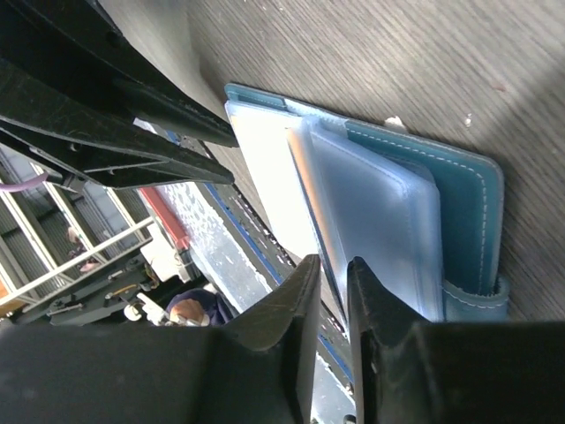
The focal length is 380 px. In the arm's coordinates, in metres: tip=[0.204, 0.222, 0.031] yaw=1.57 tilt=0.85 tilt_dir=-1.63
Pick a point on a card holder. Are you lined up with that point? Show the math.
Card holder: at (467, 176)
Going straight down, the gripper lands at: (356, 245)
Gap right in the picture ≈ 0.032 m
Gap up in the picture ≈ 0.053 m
Picture right, in the arm's axes = (cos(yaw), sin(yaw)) = (cos(1.57), sin(1.57)) = (0.001, 1.000)
Picture up, in the arm's axes = (-sin(yaw), cos(yaw)) = (-1.000, 0.001)
Move = gap right * picture right + gap up * picture up = 0.032 * (0.001, 1.000) + 0.053 * (-1.000, 0.001) = (-0.053, 0.032) m
New position = tip + move = (0.204, 0.222) + (-0.053, 0.032) = (0.151, 0.254) m
Distance to move = sqrt((-0.053)^2 + 0.032^2) = 0.062 m
Lined up (within 0.02 m)? 0.062 >= 0.02, so no
